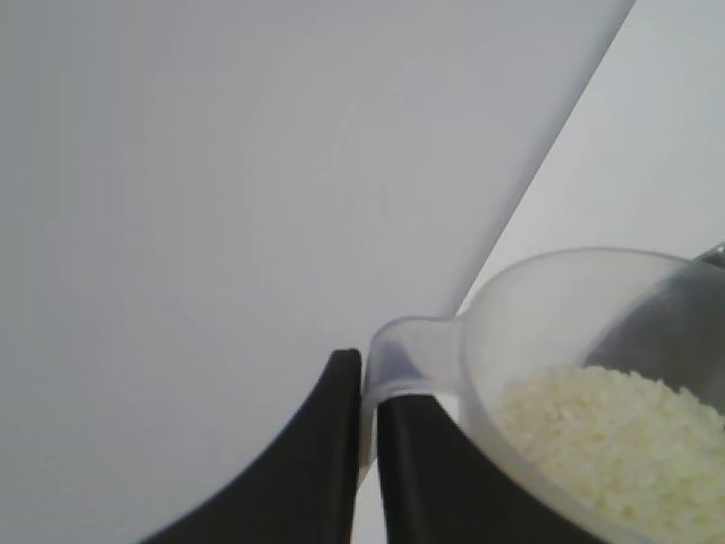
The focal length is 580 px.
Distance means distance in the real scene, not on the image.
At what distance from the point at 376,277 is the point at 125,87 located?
0.215 m

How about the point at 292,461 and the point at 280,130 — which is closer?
the point at 292,461

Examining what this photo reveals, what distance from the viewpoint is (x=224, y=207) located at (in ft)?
1.296

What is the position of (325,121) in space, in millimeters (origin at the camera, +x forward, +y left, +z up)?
(418, 31, 97)

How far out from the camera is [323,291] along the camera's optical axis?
0.433 metres

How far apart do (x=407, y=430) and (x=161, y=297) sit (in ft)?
1.084

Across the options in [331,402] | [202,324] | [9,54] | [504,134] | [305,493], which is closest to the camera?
[305,493]

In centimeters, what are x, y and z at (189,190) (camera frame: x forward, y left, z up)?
(38.4, 11.8, 4.4)

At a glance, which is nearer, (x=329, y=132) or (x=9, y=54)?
(x=9, y=54)

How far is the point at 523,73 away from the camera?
1.588ft

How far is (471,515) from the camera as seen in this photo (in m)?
0.064

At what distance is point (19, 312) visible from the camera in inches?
13.85

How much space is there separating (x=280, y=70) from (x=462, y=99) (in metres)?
0.149

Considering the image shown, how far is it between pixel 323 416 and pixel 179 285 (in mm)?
321

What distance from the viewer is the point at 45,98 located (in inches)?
13.66

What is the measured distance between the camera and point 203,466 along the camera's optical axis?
1.352ft

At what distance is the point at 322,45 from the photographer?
40.9cm

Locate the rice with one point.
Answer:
[606, 436]
